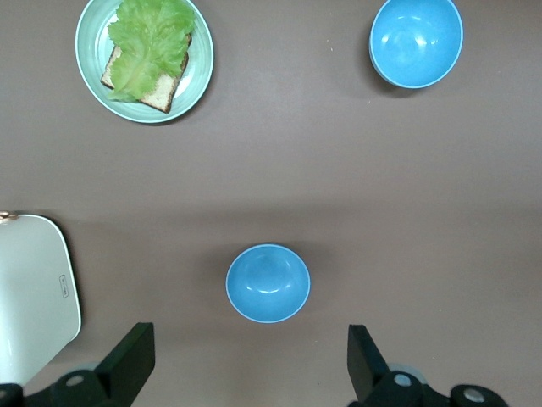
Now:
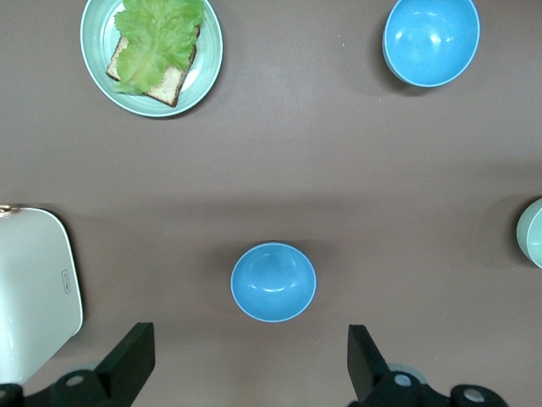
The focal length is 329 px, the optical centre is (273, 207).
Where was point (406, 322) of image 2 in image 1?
[401, 321]
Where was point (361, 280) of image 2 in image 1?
[355, 280]
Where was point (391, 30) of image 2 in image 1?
[377, 34]
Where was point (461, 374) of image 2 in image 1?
[458, 372]
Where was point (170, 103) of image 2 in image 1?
[164, 109]
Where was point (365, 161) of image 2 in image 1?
[356, 162]
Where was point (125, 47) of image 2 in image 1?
[119, 56]
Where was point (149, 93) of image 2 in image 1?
[143, 100]
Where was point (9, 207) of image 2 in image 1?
[8, 214]
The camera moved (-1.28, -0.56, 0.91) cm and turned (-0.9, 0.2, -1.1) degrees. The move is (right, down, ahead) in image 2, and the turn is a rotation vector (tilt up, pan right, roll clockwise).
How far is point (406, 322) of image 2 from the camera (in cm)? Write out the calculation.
Match in image 1: (401, 321)
Lens distortion: small
Without the rotation = (401, 321) rotated by (0.9, -0.2, 1.1) degrees = (397, 317)
Parallax in x = 397 - 406 = -9 px, too small to triangulate
Depth by eye ≈ 59.7 cm
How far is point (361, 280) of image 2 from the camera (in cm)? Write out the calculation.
Match in image 1: (355, 280)
Lens distortion: small
Without the rotation = (355, 280) rotated by (0.9, -0.2, 1.1) degrees = (352, 276)
Parallax in x = 352 - 361 = -9 px, too small to triangulate
Depth by eye ≈ 57.7 cm
